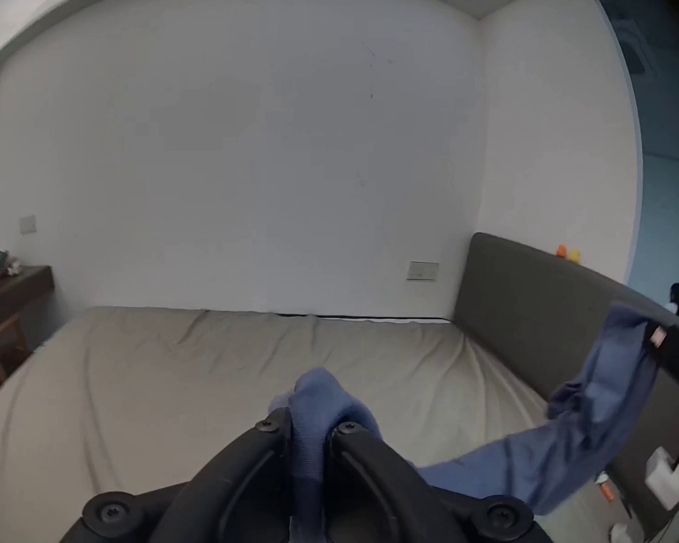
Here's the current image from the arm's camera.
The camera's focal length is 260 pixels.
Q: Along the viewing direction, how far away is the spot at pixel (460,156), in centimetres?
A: approximately 114.4cm
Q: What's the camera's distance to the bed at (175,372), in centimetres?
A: approximately 65.9cm
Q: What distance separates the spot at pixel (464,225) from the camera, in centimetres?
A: approximately 125.3cm
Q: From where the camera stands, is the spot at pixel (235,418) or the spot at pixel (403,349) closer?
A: the spot at pixel (235,418)
